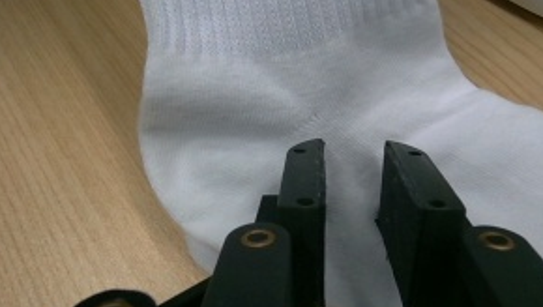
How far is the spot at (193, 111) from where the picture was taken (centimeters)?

12.5

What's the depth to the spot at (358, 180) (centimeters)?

10.0

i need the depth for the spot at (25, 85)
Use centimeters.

15.0

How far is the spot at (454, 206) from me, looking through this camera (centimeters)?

6.8

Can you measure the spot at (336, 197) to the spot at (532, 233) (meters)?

0.047

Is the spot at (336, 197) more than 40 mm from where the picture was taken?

Yes.

